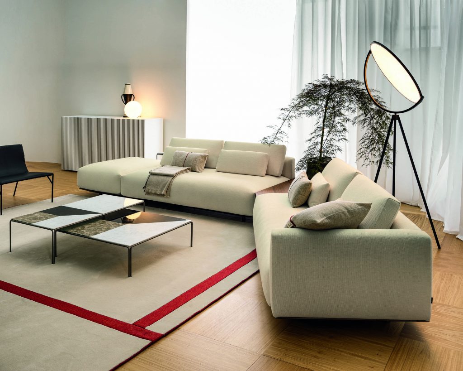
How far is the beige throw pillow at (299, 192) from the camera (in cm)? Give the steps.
Edge pixels: (305, 172), (291, 206)
True span ~ 30.3 cm
Span in the image = sqrt((305 - 291)**2 + (206 - 172)**2) = 37 px
Focal length ~ 440 px
Distance = focal length * true span / span in the image = 440 * 30.3 / 37 = 360.3 cm
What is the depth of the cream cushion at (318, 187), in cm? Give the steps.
Edge pixels: (319, 172), (314, 206)
True span ~ 27.0 cm
Span in the image = sqrt((319 - 314)**2 + (206 - 172)**2) = 34 px
Distance = focal length * true span / span in the image = 440 * 27.0 / 34 = 349.4 cm
